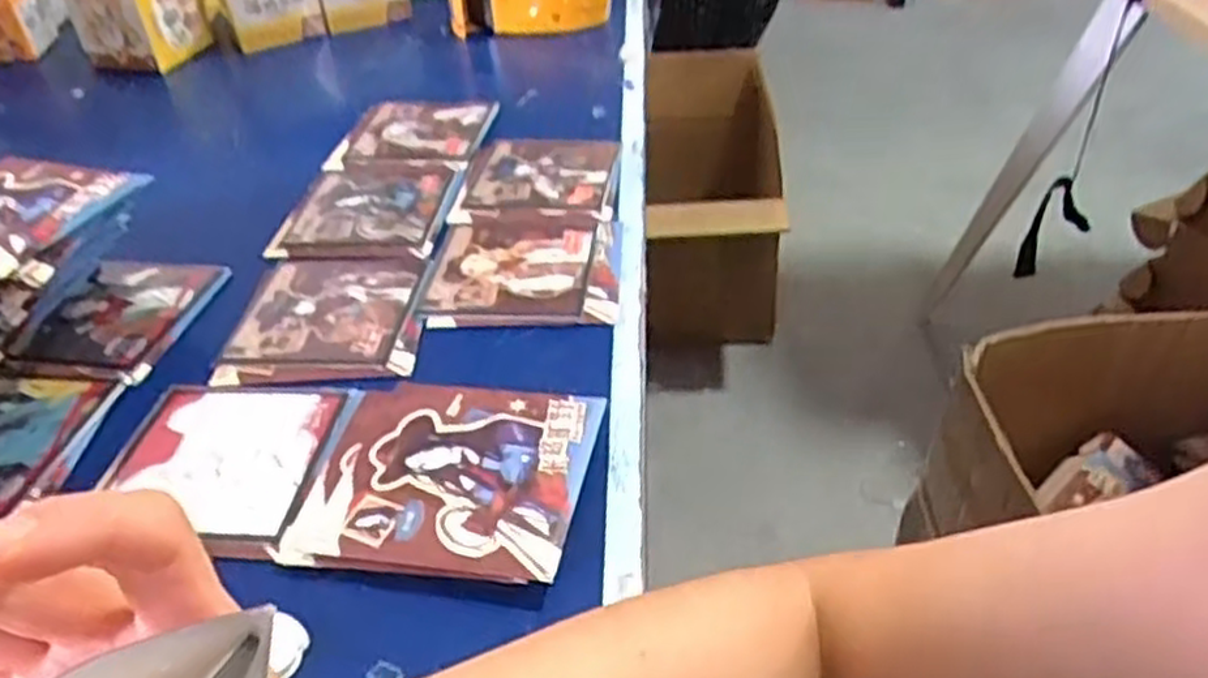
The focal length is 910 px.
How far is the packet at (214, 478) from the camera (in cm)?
47.6
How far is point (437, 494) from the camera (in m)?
0.440
